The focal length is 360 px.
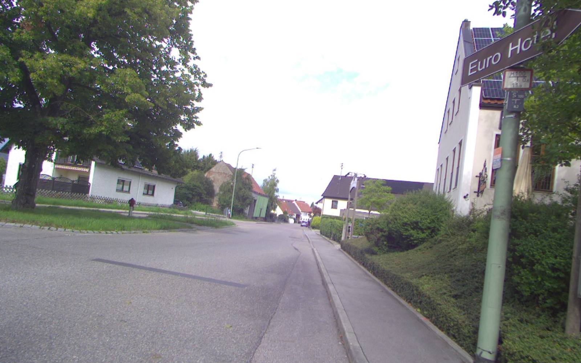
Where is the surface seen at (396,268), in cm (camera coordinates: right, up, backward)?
(215, -170, -708)

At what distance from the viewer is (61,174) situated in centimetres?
3370

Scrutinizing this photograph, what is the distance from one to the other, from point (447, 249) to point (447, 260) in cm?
61

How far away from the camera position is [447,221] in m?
7.75

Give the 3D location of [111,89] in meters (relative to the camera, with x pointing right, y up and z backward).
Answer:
(-5.61, 2.75, -11.56)

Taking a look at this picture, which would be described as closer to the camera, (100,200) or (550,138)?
(550,138)

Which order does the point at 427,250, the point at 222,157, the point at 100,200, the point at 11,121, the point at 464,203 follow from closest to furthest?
the point at 427,250 < the point at 11,121 < the point at 464,203 < the point at 100,200 < the point at 222,157

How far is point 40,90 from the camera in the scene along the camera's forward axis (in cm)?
1329

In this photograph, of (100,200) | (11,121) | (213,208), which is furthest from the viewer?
(213,208)

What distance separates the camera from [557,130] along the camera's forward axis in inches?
152

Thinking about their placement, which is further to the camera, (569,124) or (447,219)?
(447,219)

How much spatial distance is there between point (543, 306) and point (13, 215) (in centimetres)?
1250

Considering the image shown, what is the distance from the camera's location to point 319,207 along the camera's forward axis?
68.0 meters

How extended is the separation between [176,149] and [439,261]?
1466 centimetres

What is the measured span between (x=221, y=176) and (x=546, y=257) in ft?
187

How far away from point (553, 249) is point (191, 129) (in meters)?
13.7

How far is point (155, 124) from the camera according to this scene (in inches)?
575

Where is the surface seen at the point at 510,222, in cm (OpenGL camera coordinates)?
(212, -38, -340)

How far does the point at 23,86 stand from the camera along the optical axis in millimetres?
12416

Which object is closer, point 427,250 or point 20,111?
point 427,250

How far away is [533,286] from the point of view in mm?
3603

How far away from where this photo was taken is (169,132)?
15074 millimetres

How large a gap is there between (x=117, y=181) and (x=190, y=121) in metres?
23.3
